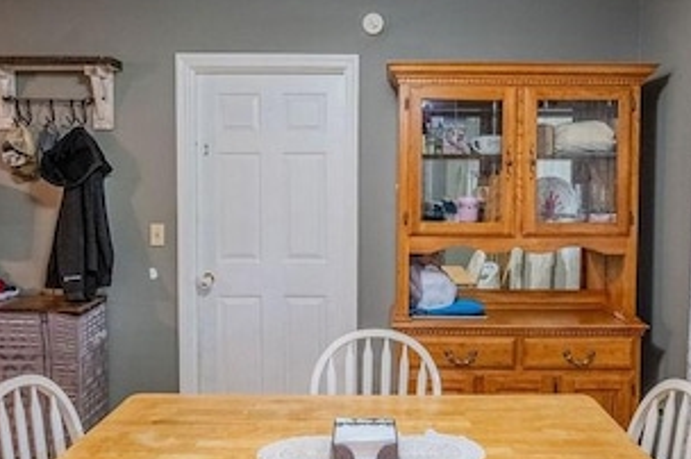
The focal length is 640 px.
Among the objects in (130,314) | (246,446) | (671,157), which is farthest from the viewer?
(130,314)

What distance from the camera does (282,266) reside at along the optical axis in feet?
11.2

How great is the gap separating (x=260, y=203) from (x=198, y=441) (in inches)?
71.9

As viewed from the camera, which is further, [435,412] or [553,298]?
[553,298]

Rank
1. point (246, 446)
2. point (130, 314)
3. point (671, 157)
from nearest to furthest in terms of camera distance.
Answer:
point (246, 446), point (671, 157), point (130, 314)

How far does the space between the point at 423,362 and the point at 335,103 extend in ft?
5.25

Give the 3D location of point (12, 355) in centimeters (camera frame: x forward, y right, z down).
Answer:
(307, -152, 58)

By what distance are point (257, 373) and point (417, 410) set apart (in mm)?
1696

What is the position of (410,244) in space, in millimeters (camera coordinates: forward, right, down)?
(3012, 310, 66)

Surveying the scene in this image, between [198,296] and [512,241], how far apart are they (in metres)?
1.63

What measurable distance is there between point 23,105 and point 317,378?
2.27m

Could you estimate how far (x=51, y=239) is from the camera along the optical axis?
3.43m

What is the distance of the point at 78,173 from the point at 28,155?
1.05 ft

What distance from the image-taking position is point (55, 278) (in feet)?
10.7

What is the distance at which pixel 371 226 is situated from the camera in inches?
132

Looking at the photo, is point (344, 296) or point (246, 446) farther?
point (344, 296)

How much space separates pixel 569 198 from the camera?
3.02 m

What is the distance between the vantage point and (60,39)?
11.1 feet

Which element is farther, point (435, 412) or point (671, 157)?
point (671, 157)

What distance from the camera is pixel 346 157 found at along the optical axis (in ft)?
10.9

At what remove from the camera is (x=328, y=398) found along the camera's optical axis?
1.99 metres

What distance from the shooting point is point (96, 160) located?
10.6ft

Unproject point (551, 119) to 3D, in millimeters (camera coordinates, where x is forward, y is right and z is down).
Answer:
(2960, 972, -521)
